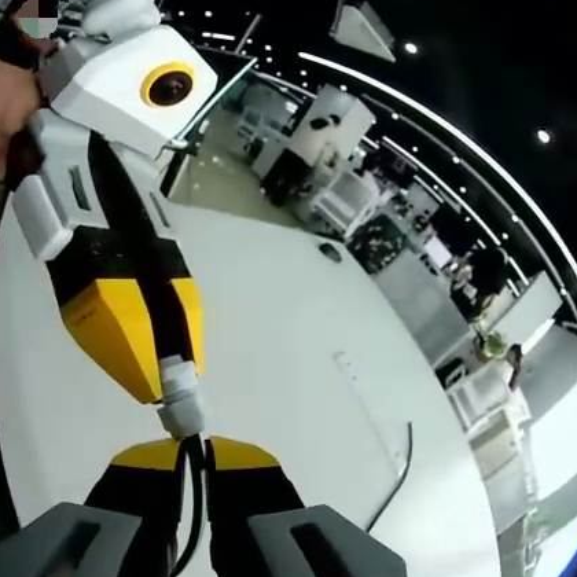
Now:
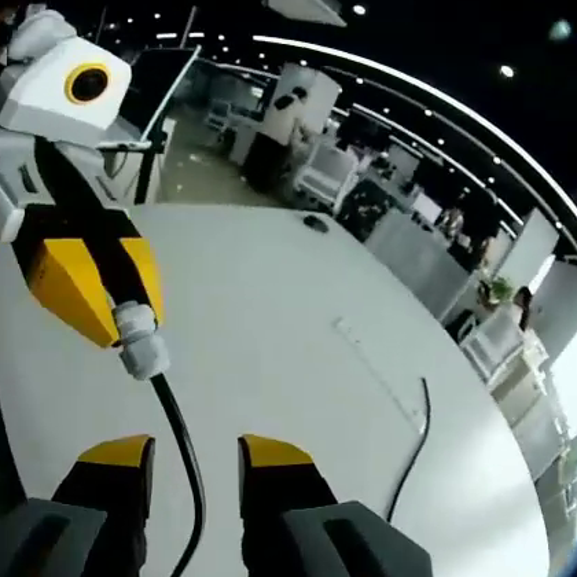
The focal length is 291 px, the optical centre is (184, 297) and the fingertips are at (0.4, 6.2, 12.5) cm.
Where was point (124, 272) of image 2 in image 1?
[172, 320]
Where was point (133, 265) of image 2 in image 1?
[183, 314]
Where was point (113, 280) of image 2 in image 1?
[160, 329]
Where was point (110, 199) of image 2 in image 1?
[164, 225]
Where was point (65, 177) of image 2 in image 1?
[120, 192]
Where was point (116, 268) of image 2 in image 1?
[164, 315]
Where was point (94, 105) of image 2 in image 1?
[167, 111]
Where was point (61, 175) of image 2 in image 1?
[116, 188]
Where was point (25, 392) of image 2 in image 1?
[21, 385]
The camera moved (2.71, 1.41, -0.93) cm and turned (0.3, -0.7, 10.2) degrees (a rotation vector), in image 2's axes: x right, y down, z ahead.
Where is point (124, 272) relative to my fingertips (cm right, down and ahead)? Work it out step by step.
Same point in image 1: (172, 320)
Lens distortion: small
Corrected for the turn = (172, 320) rotated by (-0.3, 0.7, -10.2) degrees = (180, 323)
Parallax in x = 180 − 124 = 56 px
Pixels from centre = 180 − 184 = -4 px
Depth = (focal length × move right − pixels from centre × move ahead) ÷ parallax = (291 × 2.71 − (-4) × (-0.93)) ÷ 56 = (788.61 − 3.72) ÷ 56 = 784.89 ÷ 56 = 14.0 cm
Right of the camera = (x − centre x) × depth ÷ focal length = (124 − 184) × 14.0 ÷ 291 = -2.9 cm
Down from the camera = (y − centre y) × depth ÷ focal length = (272 − 297) × 14.0 ÷ 291 = -1.2 cm
From the fingertips = (right, down, depth) − fingertips = (-2.9, -1.2, 14.0) − (0.4, 6.2, 12.5) = (-3.3, -7.4, 1.5) cm
Between the fingers? no
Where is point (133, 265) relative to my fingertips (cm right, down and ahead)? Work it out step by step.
Same point in image 1: (183, 314)
Lens distortion: small
Corrected for the turn = (183, 314) rotated by (-0.3, 0.7, -10.2) degrees = (190, 315)
Parallax in x = 190 − 133 = 57 px
Pixels from centre = 190 − 184 = 6 px
Depth = (focal length × move right − pixels from centre × move ahead) ÷ parallax = (291 × 2.71 − 6 × (-0.93)) ÷ 57 = (788.61 − (-5.58)) ÷ 57 = 794.19 ÷ 57 = 13.9 cm
Right of the camera = (x − centre x) × depth ÷ focal length = (133 − 184) × 13.9 ÷ 291 = -2.4 cm
Down from the camera = (y − centre y) × depth ÷ focal length = (265 − 297) × 13.9 ÷ 291 = -1.5 cm
From the fingertips = (right, down, depth) − fingertips = (-2.4, -1.5, 13.9) − (0.4, 6.2, 12.5) = (-2.8, -7.7, 1.4) cm
Between the fingers? no
